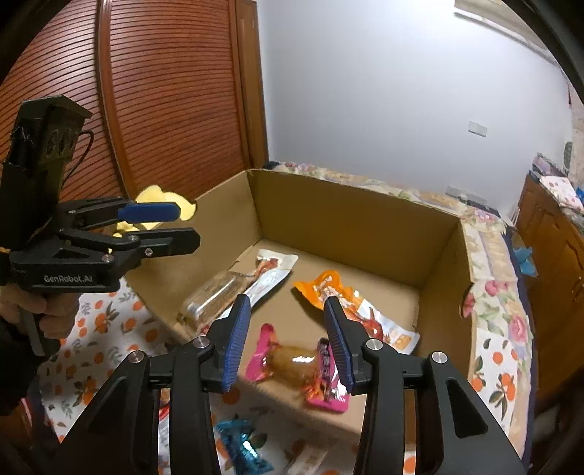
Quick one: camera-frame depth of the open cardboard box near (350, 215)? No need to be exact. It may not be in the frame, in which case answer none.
approx. 28 centimeters
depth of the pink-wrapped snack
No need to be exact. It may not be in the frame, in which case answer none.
approx. 19 centimeters
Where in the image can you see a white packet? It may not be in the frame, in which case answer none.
(274, 270)
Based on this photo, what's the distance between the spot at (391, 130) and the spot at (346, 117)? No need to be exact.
approx. 40 centimeters
